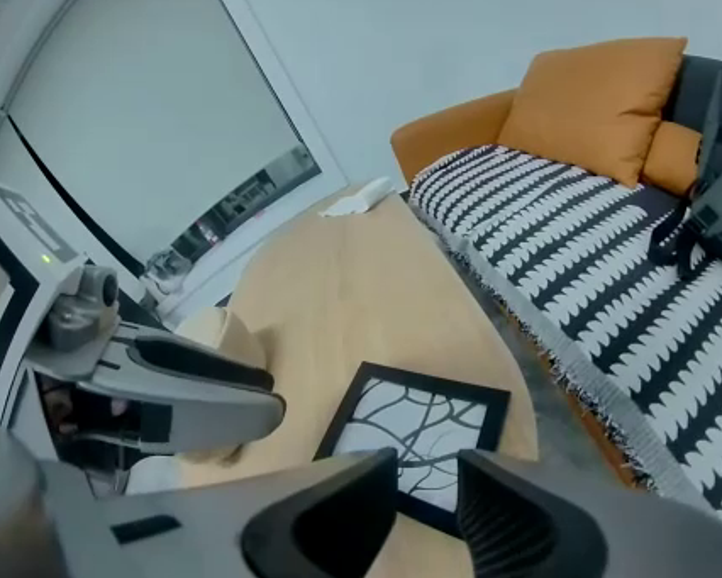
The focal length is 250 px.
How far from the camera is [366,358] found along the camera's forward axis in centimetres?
27.5

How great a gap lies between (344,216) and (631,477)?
0.714 meters

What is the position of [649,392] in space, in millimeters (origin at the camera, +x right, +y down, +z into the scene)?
(289, 97, 138)

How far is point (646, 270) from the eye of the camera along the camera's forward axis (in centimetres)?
21.5

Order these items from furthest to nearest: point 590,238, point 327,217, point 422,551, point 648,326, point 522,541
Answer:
point 327,217
point 590,238
point 648,326
point 422,551
point 522,541

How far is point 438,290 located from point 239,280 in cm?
62.6

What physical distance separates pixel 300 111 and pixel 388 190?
3.700 feet

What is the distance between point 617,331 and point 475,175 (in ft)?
1.920

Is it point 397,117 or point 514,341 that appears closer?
point 514,341

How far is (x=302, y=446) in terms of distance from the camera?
236 millimetres

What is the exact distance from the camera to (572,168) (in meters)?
0.450

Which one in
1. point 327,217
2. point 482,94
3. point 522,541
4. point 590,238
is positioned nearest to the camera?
point 522,541

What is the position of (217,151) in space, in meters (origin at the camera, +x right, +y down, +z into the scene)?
(-0.937, -0.881, 1.532)

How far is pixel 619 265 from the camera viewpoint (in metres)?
0.244

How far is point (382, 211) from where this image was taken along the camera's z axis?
55.5cm

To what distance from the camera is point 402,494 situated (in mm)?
149

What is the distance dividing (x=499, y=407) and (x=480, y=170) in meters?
0.708

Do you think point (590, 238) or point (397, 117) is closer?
point (590, 238)

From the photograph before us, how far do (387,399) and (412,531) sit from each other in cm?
11.2

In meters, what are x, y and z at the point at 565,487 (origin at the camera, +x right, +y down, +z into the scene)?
(0.057, 0.057, 0.044)

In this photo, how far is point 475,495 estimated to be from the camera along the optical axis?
7.2 centimetres

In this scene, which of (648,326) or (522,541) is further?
(648,326)

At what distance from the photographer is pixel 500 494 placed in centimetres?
5.6
